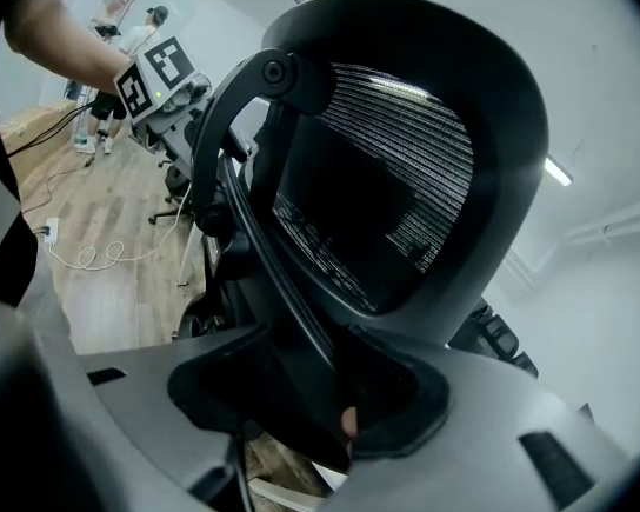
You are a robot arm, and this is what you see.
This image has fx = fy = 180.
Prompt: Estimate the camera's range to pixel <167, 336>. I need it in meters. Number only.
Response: 0.781

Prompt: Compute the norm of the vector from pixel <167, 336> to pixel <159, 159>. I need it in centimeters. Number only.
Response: 229.4

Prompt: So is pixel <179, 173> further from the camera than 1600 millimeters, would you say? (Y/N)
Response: N

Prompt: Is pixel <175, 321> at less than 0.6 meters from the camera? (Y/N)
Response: N

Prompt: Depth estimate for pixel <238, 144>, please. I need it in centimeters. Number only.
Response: 22.7

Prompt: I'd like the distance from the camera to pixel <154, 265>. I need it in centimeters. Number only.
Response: 95.8

